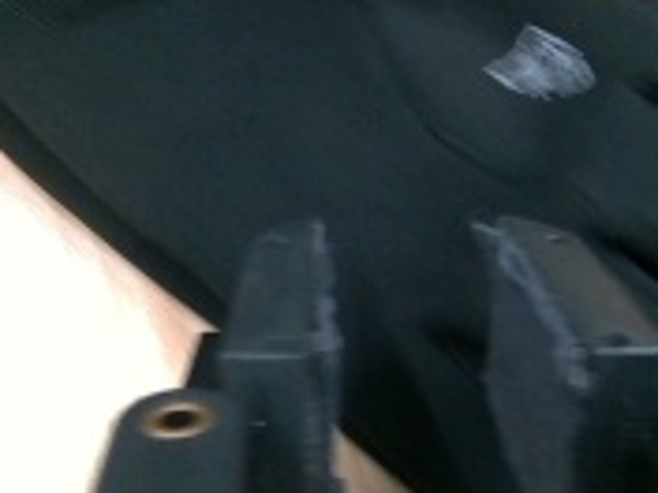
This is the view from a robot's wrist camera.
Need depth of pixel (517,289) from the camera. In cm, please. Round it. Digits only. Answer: 9
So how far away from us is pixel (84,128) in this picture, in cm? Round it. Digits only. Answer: 16
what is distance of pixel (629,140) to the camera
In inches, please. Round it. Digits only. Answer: 6
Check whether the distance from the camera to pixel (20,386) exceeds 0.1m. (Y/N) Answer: Y
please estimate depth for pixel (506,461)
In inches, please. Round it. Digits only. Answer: 4
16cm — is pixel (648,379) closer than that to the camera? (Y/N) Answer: Y
